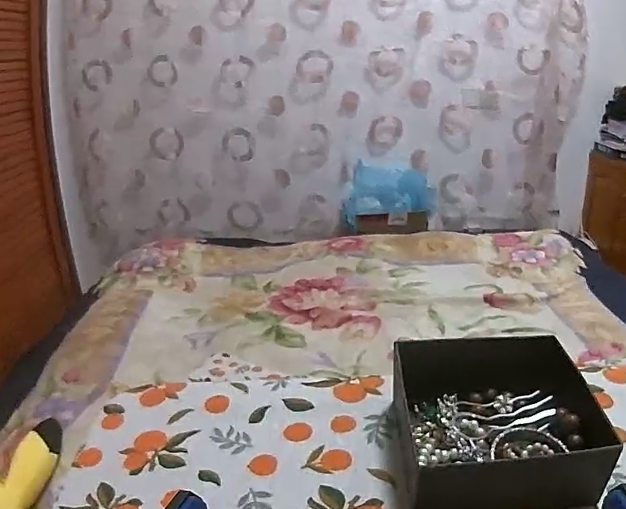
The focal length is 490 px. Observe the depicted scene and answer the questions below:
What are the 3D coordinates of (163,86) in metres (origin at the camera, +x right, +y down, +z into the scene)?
(-0.663, -0.743, 1.977)

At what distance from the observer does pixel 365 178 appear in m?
2.128

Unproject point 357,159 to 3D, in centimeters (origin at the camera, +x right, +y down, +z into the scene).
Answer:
(18.2, -42.0, 212.9)

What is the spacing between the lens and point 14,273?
98.1 cm

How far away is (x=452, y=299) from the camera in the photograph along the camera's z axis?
1139 millimetres

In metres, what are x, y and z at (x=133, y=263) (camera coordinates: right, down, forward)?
(-0.534, 0.008, 1.385)

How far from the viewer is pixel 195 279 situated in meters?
1.333

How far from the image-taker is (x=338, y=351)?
3.117ft

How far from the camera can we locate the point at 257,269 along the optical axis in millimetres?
1381

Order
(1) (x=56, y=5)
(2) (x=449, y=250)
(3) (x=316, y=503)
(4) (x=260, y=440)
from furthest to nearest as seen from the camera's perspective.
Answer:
1. (1) (x=56, y=5)
2. (2) (x=449, y=250)
3. (4) (x=260, y=440)
4. (3) (x=316, y=503)

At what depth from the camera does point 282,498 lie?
0.947 ft

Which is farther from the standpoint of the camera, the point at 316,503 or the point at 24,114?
the point at 24,114

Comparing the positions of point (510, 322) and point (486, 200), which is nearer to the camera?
point (510, 322)

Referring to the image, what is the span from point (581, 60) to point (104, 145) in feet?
7.077

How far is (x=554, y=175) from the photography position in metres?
2.045

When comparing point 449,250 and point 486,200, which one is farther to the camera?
point 486,200

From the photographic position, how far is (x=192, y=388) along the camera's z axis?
0.402m

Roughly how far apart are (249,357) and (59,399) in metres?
0.386

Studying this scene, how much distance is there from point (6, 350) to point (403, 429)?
959mm

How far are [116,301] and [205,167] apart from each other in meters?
1.058

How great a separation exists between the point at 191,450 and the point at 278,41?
1.913m

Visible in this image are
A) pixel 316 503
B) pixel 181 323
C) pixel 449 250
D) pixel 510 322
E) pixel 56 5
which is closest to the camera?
pixel 316 503

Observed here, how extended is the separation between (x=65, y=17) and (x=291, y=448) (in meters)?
2.269
